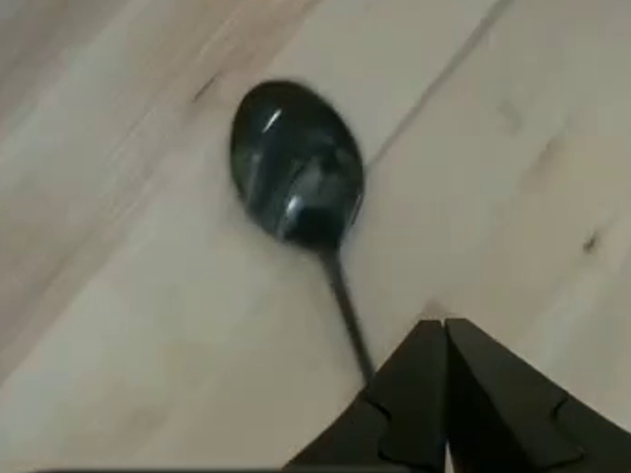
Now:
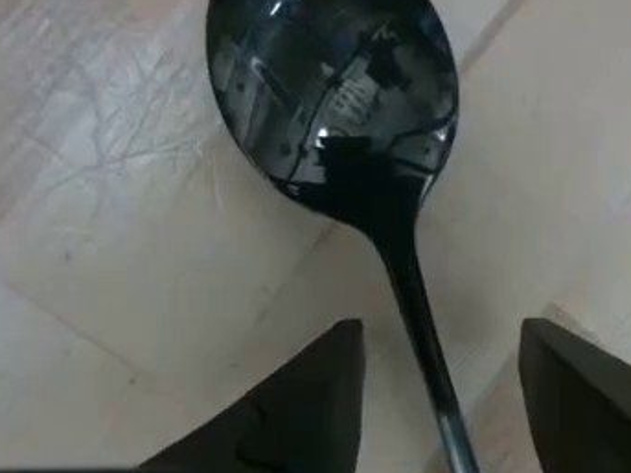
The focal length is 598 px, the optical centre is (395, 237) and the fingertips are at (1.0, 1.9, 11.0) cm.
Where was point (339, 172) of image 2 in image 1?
[298, 222]
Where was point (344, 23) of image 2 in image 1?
[306, 136]
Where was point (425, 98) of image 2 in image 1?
[353, 178]
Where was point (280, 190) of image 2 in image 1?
[266, 232]
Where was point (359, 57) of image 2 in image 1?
[314, 155]
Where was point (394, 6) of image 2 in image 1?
[334, 126]
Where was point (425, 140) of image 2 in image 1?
[345, 205]
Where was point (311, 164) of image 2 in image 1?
[285, 218]
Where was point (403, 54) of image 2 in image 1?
[340, 153]
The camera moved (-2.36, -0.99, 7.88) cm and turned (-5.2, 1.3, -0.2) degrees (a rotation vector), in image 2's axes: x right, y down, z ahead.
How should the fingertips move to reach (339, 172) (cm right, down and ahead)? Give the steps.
Match in image 1: (298, 222)
Lens distortion: small
With the camera's turn undone = (298, 222) rotated by (5.2, -1.3, 0.2) degrees = (283, 167)
Disparity in x = 283 − 339 = -56 px
Pixels from centre = 283 − 395 = -112 px
Depth = (focal length × move right − pixels from centre × move ahead) ÷ disparity = (598 × (-2.36) − (-112) × 7.88) ÷ (-56) = (-1411.28 − (-882.56)) ÷ (-56) = -528.72 ÷ (-56) = 9.4 cm
Right of the camera = (x − centre x) × depth ÷ focal length = (339 − 395) × 9.4 ÷ 598 = -0.9 cm
Down from the camera = (y − centre y) × depth ÷ focal length = (172 − 237) × 9.4 ÷ 598 = -1.0 cm
Offset = (right, down, depth) − fingertips = (-0.9, -1.0, 9.4) − (1.0, 1.9, 11.0) = (-1.9, -2.9, -1.6) cm
Between the fingers? no
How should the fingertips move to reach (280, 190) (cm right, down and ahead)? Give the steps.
Match in image 1: (266, 232)
Lens distortion: small
With the camera's turn undone = (266, 232) rotated by (5.2, -1.3, 0.2) degrees = (251, 177)
Disparity in x = 251 − 280 = -29 px
Pixels from centre = 251 − 395 = -144 px
Depth = (focal length × move right − pixels from centre × move ahead) ÷ disparity = (598 × (-2.36) − (-144) × 7.88) ÷ (-29) = (-1411.28 − (-1134.72)) ÷ (-29) = -276.56 ÷ (-29) = 9.5 cm
Right of the camera = (x − centre x) × depth ÷ focal length = (280 − 395) × 9.5 ÷ 598 = -1.8 cm
Down from the camera = (y − centre y) × depth ÷ focal length = (190 − 237) × 9.5 ÷ 598 = -0.7 cm
Offset = (right, down, depth) − fingertips = (-1.8, -0.7, 9.5) − (1.0, 1.9, 11.0) = (-2.8, -2.6, -1.5) cm
Between the fingers? no
